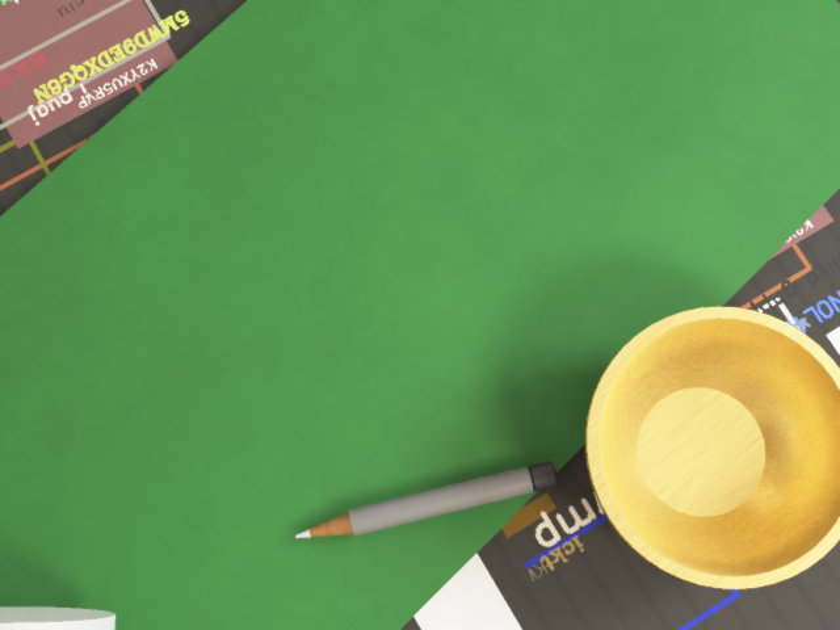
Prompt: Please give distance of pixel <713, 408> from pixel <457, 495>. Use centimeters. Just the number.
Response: 9.7

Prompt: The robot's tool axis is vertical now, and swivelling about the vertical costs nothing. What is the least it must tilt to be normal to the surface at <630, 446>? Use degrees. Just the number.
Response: 37

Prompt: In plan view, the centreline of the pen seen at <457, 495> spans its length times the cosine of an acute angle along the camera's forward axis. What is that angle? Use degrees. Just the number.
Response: 76

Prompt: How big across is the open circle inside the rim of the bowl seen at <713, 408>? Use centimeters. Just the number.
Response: 8.3

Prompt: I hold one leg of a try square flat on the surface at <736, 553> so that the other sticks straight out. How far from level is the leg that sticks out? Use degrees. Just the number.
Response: 35

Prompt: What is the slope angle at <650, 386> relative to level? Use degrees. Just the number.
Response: 42

